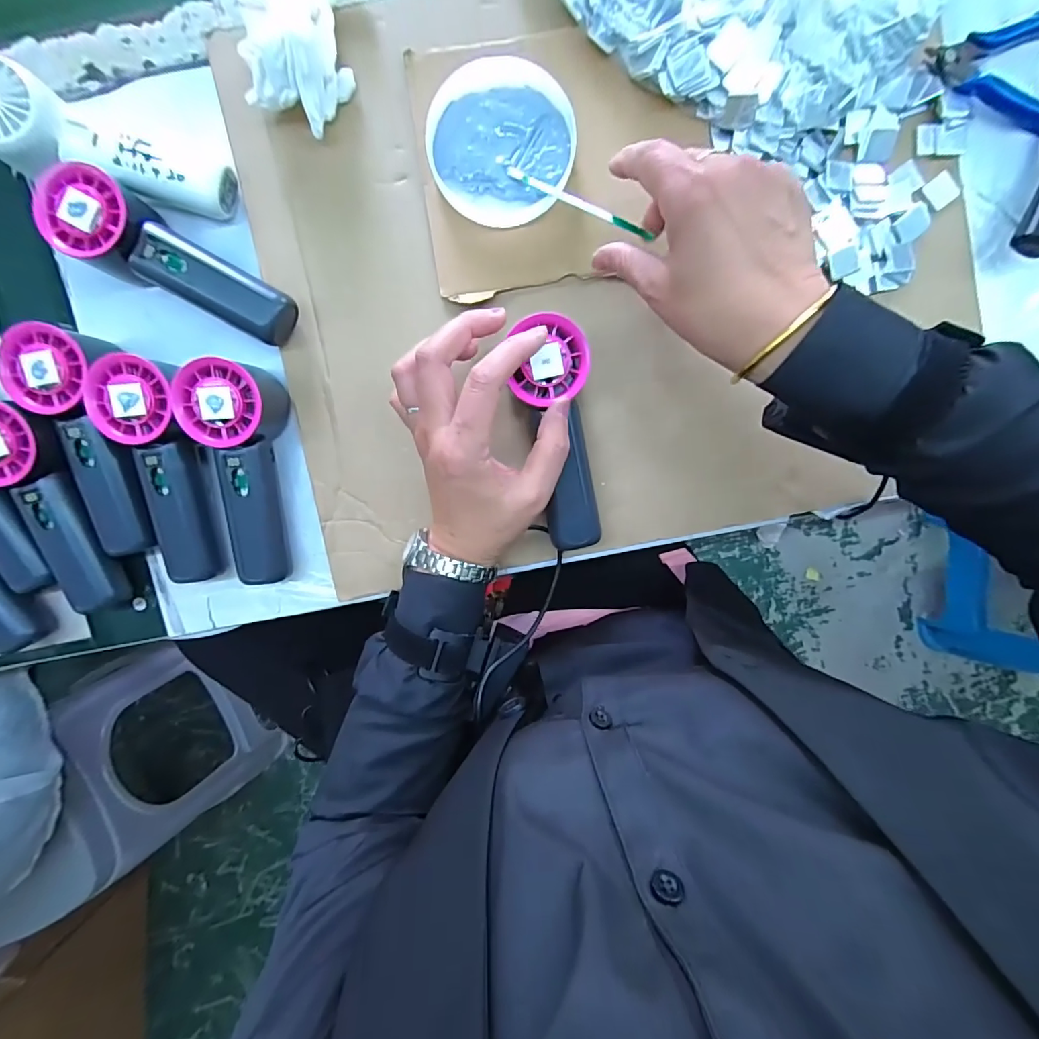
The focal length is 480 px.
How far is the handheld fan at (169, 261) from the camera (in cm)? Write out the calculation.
Edge pixels: (33, 187), (297, 320)
Real size ≈ 20.3 cm
Apparent size = √((297 - 33)² + (320 - 187)²) = 296 px
Depth = focal length · real size / apparent size = 480 · 20.3 / 296 = 32.9 cm
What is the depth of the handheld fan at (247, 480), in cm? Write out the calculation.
Edge pixels: (240, 363), (241, 581)
Real size ≈ 15.4 cm
Apparent size = √((241 - 240)² + (581 - 363)²) = 218 px
Depth = focal length · real size / apparent size = 480 · 15.4 / 218 = 33.9 cm
